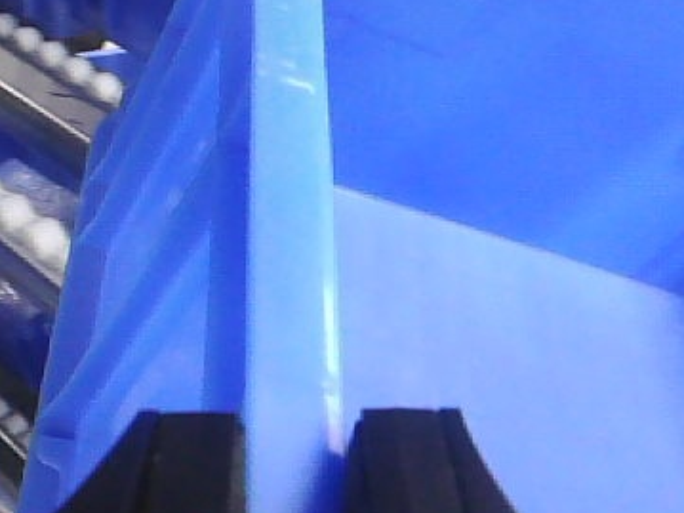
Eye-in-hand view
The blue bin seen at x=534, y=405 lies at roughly 383 mm from the camera.
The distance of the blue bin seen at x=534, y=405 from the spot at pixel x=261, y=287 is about 288 mm.
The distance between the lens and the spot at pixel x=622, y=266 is 434 mm.
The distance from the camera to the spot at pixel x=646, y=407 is 398 mm.
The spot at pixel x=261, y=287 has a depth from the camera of 114 mm.
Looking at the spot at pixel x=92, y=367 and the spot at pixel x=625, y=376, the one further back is the spot at pixel x=625, y=376.
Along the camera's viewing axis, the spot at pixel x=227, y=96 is 202 mm out.
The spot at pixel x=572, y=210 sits 406 mm from the camera.
